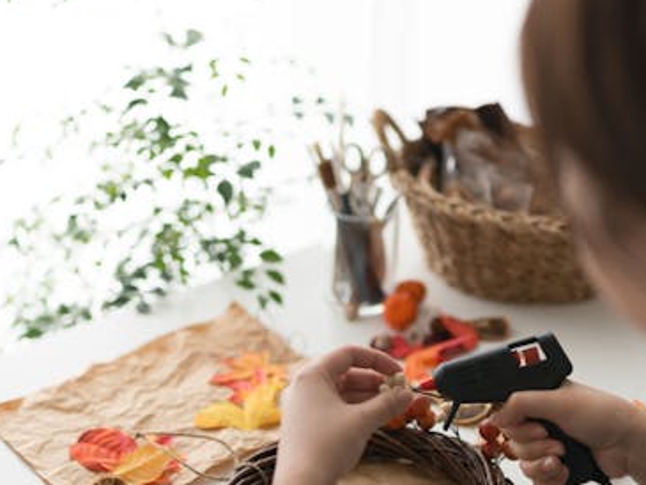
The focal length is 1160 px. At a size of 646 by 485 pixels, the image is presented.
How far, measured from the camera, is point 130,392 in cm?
114

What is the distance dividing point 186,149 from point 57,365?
30cm

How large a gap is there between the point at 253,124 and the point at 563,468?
1.17 m

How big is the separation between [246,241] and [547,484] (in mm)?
543

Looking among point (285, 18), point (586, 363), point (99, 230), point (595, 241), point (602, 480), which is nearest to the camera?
point (595, 241)

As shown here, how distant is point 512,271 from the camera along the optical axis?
4.21ft

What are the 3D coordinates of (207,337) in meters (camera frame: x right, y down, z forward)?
(-0.12, 0.10, 1.23)

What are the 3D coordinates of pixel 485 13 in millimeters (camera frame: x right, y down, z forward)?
(289, -406, 2102)

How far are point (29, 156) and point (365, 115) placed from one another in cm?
75

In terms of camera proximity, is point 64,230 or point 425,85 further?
point 425,85

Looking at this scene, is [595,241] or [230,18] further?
[230,18]

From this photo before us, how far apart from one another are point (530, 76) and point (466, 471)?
531mm

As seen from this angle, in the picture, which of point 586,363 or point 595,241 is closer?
point 595,241

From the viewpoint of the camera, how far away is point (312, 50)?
2.05m

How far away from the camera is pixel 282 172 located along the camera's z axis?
6.93ft

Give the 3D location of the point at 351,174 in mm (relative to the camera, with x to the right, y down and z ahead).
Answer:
(31, -74, 1274)

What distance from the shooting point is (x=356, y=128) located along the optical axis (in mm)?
2267

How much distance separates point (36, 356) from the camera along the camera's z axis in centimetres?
119

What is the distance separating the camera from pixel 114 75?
171 cm

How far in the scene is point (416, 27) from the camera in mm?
2204

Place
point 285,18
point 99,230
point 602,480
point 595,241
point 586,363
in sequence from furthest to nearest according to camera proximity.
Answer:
point 285,18 → point 99,230 → point 586,363 → point 602,480 → point 595,241

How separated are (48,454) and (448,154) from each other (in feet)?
1.90

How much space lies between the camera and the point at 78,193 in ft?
5.54
